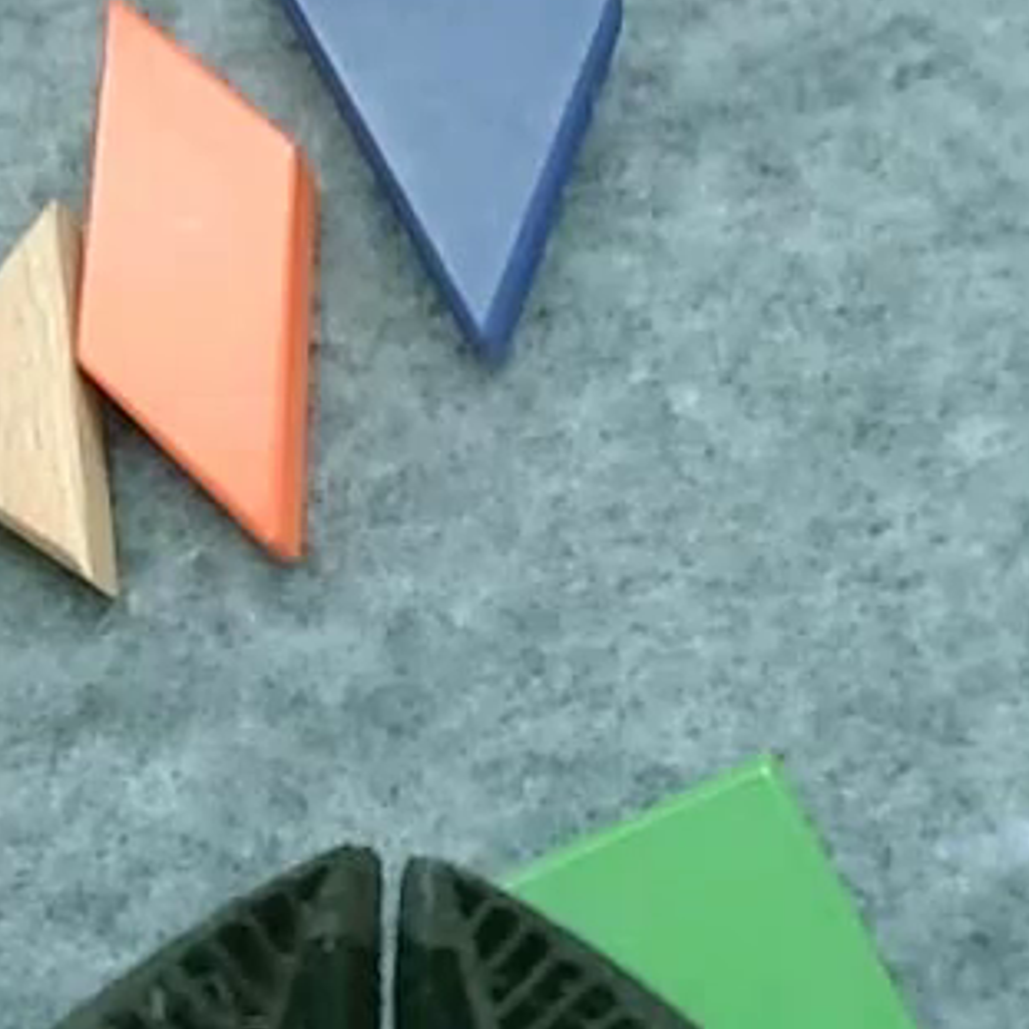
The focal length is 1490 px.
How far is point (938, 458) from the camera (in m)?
0.16
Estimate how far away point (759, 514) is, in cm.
15.9
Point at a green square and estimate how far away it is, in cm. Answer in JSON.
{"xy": [716, 898], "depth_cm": 13.8}
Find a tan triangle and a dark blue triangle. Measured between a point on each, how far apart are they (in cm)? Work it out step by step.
Tan triangle: at (1, 418), depth ≈ 16.5 cm
Dark blue triangle: at (464, 61), depth ≈ 16.9 cm
Offset in the image plane ≈ 6.5 cm
Depth offset = 16.9 - 16.5 = 0.4 cm
Straight-line distance = √(offset in the image plane² + depth offset²) = √(6.5² + 0.4²) = 6.5 cm
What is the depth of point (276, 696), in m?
0.16
